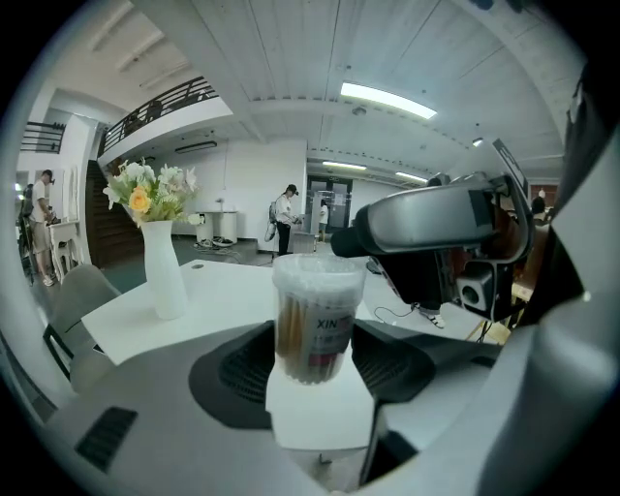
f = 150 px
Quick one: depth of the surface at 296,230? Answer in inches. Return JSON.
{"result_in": 109.4}
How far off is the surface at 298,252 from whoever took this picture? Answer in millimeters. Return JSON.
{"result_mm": 2560}
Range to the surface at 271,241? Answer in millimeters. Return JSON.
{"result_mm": 3468}
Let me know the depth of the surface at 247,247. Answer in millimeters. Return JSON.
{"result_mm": 2997}
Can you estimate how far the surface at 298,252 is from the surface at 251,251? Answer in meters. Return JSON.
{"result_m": 1.190}
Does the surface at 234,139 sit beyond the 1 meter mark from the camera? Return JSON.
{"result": true}
